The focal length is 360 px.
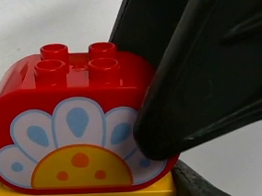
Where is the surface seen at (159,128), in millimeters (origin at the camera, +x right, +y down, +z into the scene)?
(7, 8, 91)

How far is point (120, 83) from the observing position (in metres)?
0.105

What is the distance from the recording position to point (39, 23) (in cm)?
31.1

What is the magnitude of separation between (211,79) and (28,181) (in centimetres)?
6.5

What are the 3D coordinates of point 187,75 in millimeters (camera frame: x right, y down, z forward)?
(13, -5, 86)

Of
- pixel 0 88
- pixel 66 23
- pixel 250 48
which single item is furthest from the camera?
pixel 66 23

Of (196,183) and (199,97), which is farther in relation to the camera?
(196,183)

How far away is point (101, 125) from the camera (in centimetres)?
10.5

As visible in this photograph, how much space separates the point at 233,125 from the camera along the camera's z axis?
0.094 m

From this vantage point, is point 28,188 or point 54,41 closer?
point 28,188

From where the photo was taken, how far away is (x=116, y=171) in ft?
0.371

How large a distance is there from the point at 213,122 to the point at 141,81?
25 millimetres

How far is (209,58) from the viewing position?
8.5 centimetres

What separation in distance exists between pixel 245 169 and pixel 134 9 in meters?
0.303

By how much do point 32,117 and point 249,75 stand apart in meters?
0.059

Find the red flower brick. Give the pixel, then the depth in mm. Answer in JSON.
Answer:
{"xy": [78, 99], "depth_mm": 102}

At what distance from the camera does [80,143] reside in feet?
0.351

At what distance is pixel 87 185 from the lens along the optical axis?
11.5 centimetres
